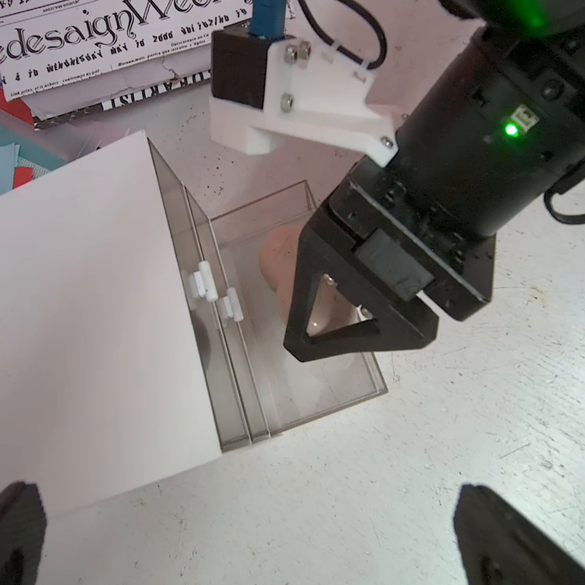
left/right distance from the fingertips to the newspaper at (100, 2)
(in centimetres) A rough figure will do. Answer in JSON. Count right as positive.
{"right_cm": -14}
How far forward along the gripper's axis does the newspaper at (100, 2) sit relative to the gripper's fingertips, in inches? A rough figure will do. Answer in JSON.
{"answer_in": 14}
